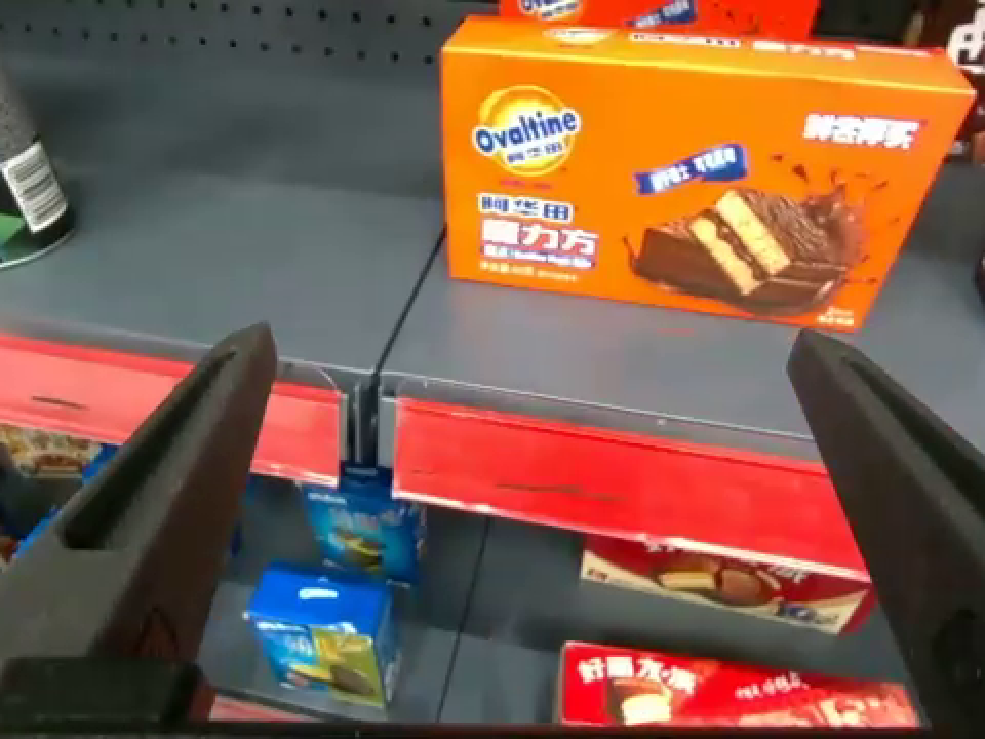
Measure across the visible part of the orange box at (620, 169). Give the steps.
Real size ≈ 17.3 cm
Endpoints: (443, 157), (924, 192)
Apparent size = √((924 - 443)² + (192 - 157)²) = 482 px
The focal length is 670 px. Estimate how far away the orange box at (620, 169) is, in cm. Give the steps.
Distance from the camera = focal length × real size / apparent size = 670 × 17.3 / 482 = 24.0 cm
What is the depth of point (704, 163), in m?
0.240
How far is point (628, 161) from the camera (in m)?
0.246
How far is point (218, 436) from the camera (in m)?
0.096
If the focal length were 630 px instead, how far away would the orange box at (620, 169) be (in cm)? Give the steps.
Distance from the camera = focal length × real size / apparent size = 630 × 17.3 / 482 = 22.6 cm
